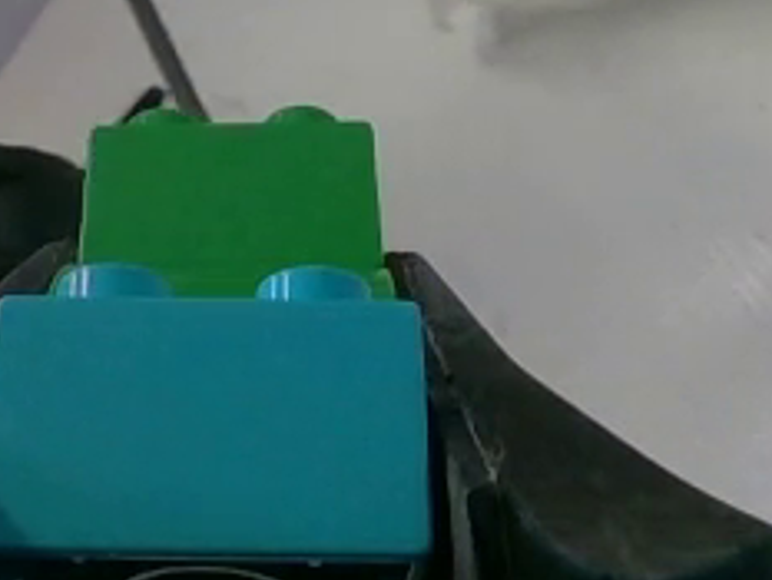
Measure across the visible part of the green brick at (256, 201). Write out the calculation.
Actual size ≈ 3.0 cm
Endpoints: (83, 206), (374, 199)
Size in pixels = √((374 - 83)² + (206 - 199)²) = 291 px
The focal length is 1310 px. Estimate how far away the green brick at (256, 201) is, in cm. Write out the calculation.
Depth = focal length × actual size / size in pixels = 1310 × 3.0 / 291 = 13.5 cm
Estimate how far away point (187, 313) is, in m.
0.097
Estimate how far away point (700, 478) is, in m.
0.428
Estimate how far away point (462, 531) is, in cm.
7.2
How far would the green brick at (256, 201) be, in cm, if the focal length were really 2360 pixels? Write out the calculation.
Depth = focal length × actual size / size in pixels = 2360 × 3.0 / 291 = 24.3 cm
